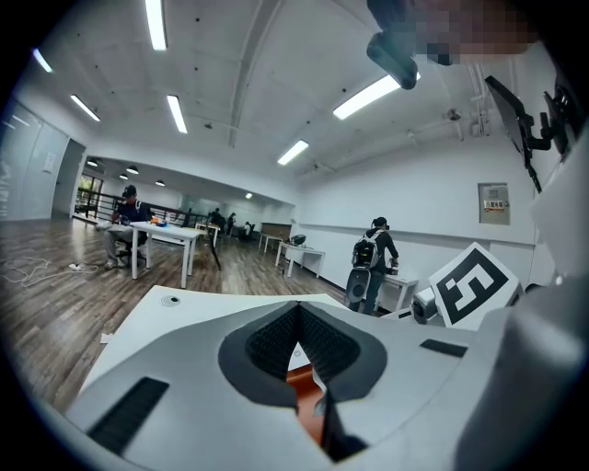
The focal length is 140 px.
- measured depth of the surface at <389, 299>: 79.4 inches
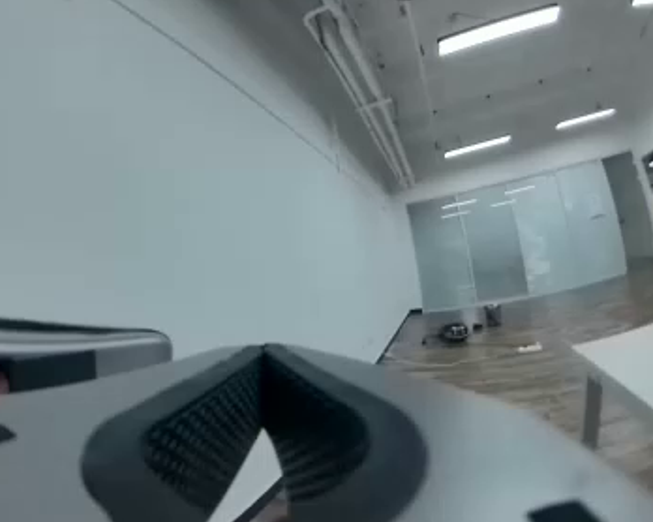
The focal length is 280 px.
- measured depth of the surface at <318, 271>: 77.9 inches
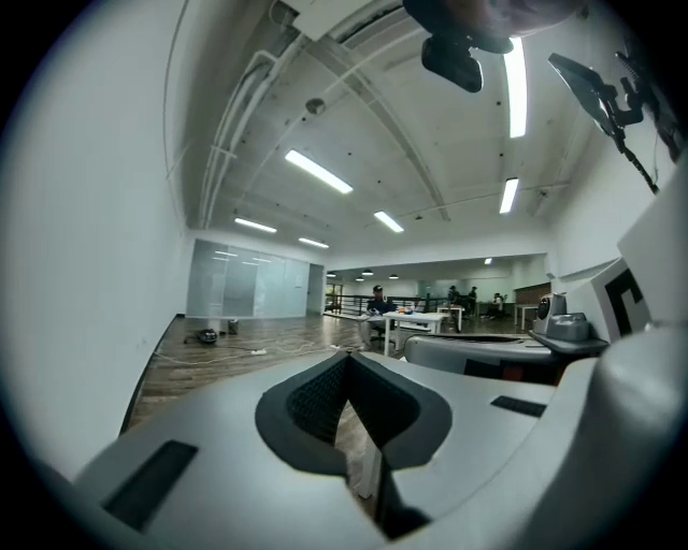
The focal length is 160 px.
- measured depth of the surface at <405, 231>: 204.3 inches
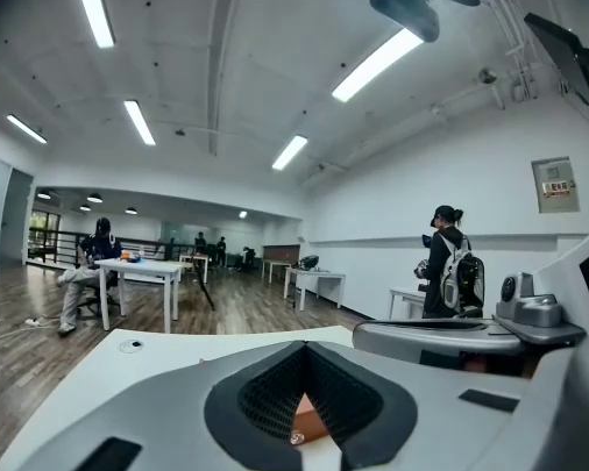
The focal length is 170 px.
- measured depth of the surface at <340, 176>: 156.3 inches
